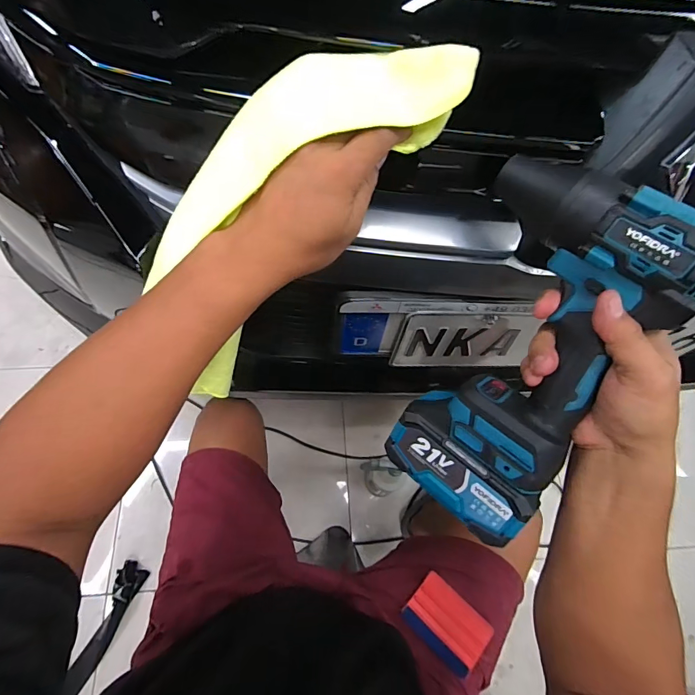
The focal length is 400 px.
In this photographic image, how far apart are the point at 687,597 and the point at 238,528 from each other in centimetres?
117.1

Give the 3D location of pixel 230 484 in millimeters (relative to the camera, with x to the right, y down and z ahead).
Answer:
(-167, 195, 574)

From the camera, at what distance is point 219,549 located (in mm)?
512

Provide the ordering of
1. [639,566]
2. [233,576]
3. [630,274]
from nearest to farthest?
[630,274] < [639,566] < [233,576]

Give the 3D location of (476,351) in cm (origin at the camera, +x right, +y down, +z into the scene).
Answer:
(15.5, 0.4, 48.1)

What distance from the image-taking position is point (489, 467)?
29.2cm

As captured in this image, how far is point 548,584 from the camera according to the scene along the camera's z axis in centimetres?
33.8

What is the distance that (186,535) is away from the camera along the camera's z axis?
537mm

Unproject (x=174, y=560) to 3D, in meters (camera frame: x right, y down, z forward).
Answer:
(-0.228, 0.279, 0.527)

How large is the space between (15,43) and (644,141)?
0.484 m

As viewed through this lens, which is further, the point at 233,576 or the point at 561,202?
the point at 233,576

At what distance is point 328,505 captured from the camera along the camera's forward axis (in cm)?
105.4

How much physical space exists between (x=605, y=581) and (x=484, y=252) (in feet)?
0.923

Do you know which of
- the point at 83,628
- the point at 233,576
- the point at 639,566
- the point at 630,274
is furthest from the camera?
the point at 83,628

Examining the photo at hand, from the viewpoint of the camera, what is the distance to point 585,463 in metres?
0.299

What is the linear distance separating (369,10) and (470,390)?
2.857ft

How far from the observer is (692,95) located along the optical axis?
0.274 m

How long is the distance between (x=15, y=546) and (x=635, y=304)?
0.389 m

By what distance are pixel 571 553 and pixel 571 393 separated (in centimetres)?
13.8

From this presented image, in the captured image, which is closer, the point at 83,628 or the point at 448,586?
the point at 448,586

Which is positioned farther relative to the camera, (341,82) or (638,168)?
(638,168)

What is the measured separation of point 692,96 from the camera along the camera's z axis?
274 millimetres

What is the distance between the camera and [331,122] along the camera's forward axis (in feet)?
0.855
